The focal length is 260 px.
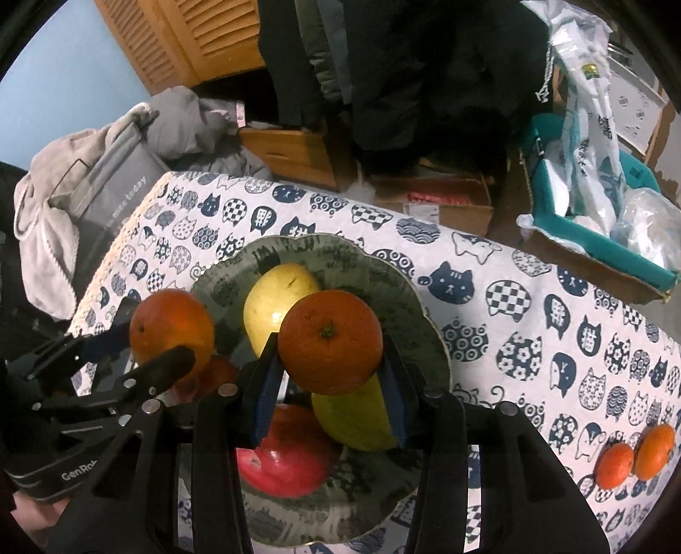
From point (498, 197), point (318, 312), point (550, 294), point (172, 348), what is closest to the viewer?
point (318, 312)

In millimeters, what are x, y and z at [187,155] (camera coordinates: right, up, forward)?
(-390, 329, 591)

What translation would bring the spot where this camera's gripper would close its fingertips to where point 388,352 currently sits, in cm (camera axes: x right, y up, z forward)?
(2.2, 0.6, -2.9)

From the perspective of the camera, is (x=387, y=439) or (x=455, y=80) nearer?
(x=387, y=439)

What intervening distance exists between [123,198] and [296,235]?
1.302ft

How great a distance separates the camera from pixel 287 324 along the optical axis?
10.3 centimetres

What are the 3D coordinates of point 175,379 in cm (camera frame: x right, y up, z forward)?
(-8.4, -5.7, 11.8)

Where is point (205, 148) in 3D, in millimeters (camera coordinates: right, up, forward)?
(-340, 350, 606)

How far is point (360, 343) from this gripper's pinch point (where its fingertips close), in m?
0.038

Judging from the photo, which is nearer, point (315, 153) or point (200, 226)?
point (200, 226)

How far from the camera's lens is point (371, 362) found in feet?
0.318

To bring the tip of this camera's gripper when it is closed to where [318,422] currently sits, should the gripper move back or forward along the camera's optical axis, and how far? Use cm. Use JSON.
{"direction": "forward", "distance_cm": 2.8}

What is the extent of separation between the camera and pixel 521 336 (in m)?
0.154

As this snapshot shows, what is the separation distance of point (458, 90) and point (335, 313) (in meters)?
0.431

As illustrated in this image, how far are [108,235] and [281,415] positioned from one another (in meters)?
0.481

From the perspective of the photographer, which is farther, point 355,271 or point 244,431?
point 355,271

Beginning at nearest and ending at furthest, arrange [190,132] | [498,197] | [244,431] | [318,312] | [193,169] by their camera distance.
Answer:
[244,431], [318,312], [498,197], [190,132], [193,169]

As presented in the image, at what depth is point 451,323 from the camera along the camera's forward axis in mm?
190

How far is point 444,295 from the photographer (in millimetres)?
200

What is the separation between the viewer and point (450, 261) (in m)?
0.206

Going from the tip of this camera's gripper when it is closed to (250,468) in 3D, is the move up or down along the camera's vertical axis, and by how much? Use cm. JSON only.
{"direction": "down", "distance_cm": 8.7}

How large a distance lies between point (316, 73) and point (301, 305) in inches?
16.85

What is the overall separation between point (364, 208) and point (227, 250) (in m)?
0.161

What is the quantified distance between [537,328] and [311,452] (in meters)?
0.183

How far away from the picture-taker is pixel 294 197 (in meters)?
0.276

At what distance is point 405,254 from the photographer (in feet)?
0.726

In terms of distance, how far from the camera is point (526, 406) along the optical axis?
0.131 metres
